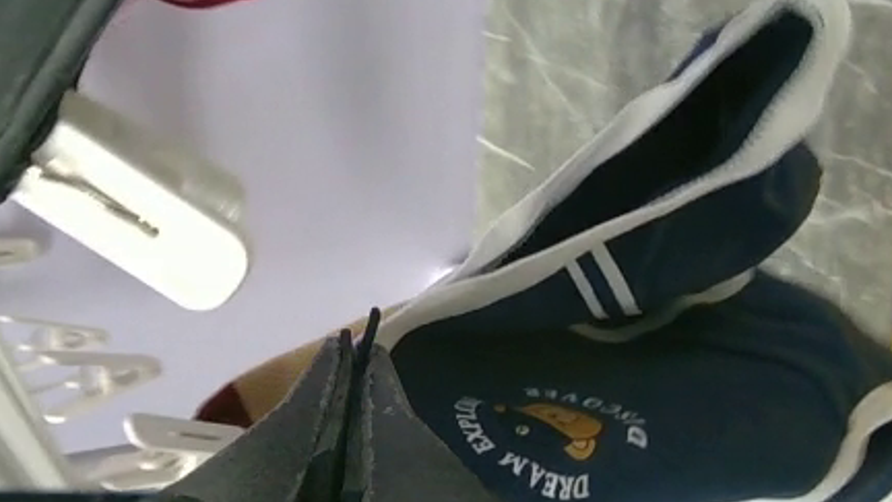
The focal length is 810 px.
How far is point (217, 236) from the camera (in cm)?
12.1
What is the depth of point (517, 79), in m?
0.604
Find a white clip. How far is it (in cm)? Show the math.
Location: (153, 207)
Edge pixels: (46, 142), (246, 266)
Apparent size = sqrt((246 - 46)**2 + (266 - 142)**2) = 235 px
Physical size ~ 3.3 cm
Distance from the camera = focal length * physical size / apparent size = 810 * 3.3 / 235 = 11.4 cm
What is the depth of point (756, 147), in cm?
17.2
